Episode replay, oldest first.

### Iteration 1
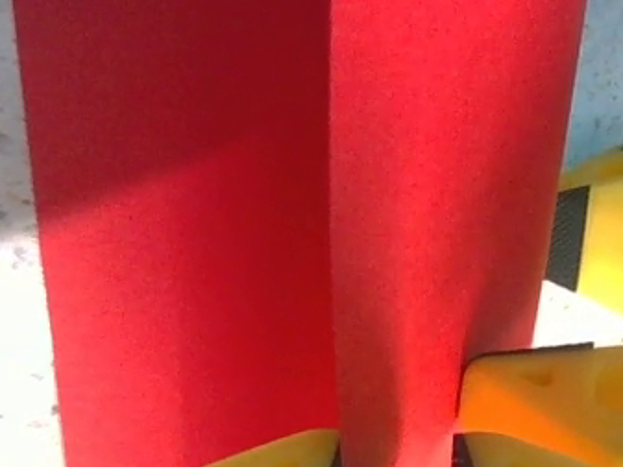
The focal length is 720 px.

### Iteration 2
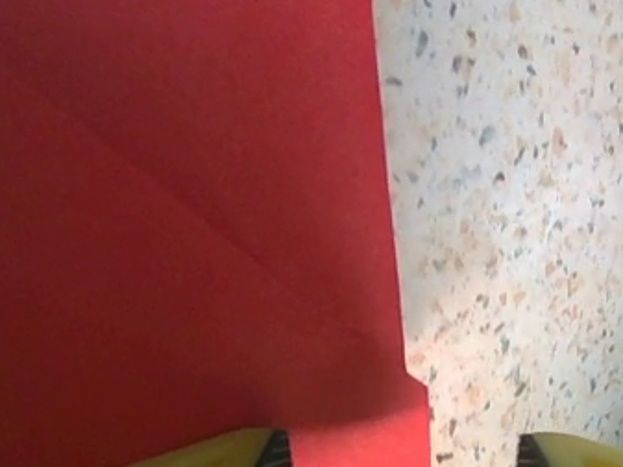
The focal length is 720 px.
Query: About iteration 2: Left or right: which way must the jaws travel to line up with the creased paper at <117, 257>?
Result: left
